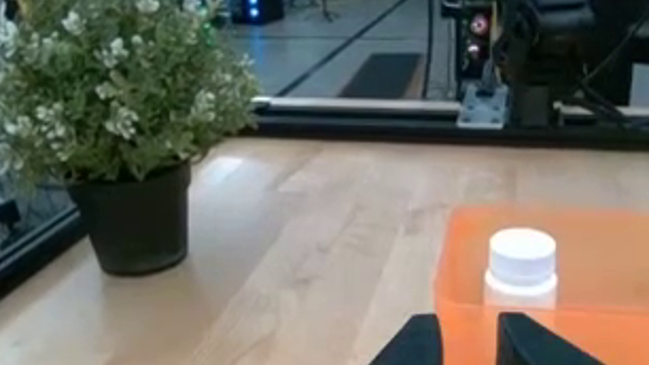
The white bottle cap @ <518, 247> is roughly 33 millimetres across.
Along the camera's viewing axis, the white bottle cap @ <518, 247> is 364 millimetres out.
